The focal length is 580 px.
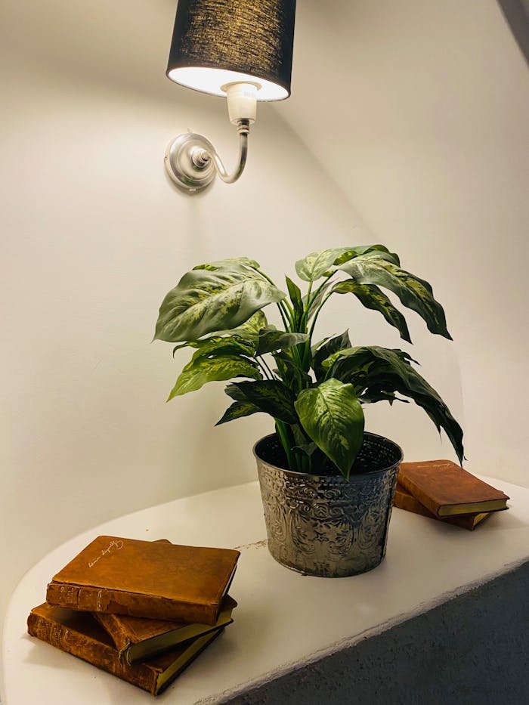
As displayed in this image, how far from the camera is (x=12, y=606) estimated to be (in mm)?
764

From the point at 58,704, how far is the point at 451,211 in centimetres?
98

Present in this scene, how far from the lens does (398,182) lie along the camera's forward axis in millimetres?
1135

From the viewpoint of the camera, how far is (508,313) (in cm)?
115

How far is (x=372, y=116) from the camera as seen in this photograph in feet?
3.47

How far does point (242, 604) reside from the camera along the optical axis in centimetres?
75

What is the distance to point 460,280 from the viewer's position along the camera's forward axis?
1.19 meters

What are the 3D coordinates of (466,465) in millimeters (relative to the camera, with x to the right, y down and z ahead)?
(460, 256, 1322)

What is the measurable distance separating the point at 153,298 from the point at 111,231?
13 cm

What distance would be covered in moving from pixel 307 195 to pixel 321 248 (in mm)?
114

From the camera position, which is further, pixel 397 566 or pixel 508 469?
pixel 508 469

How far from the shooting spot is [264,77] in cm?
80

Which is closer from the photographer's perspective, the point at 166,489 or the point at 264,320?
the point at 264,320

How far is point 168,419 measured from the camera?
1.06 metres

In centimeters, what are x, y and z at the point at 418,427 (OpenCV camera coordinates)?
(35, 17, 133)

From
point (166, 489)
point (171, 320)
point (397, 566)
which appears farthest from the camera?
point (166, 489)

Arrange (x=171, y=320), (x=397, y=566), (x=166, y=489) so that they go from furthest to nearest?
(x=166, y=489), (x=397, y=566), (x=171, y=320)

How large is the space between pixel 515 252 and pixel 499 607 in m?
0.60

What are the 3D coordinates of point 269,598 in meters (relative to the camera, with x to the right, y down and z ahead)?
(0.01, 0.32, 0.76)

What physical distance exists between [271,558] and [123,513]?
0.30 meters

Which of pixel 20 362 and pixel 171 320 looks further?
pixel 20 362

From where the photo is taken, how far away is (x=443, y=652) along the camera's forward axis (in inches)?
30.0

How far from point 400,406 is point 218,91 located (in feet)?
2.50
